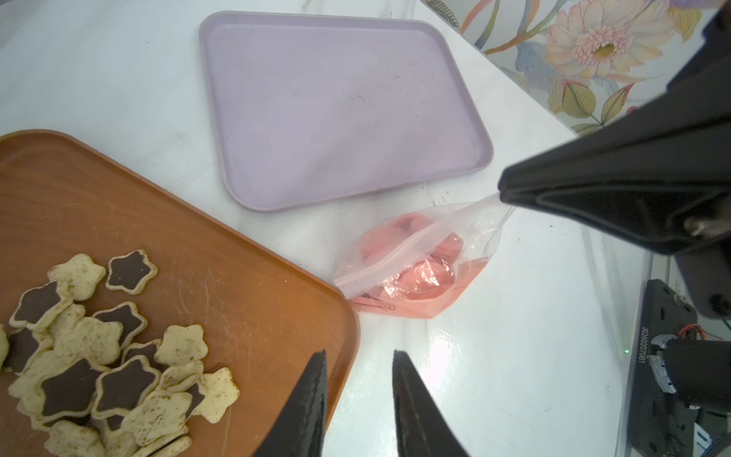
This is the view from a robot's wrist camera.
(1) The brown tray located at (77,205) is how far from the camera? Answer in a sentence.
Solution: I'd say 19.4 centimetres.
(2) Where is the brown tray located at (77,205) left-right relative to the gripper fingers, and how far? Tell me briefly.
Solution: From here, 21.6 centimetres left.
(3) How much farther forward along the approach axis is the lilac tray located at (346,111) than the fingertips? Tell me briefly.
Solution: 24.8 centimetres forward.
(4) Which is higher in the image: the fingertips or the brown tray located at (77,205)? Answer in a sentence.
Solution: The brown tray located at (77,205) is higher in the image.
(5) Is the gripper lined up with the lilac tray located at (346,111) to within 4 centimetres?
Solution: no
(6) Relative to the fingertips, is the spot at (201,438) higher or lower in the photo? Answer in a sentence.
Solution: The spot at (201,438) is lower in the photo.
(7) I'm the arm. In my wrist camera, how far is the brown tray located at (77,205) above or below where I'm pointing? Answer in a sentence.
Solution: You need 1.1 centimetres up.
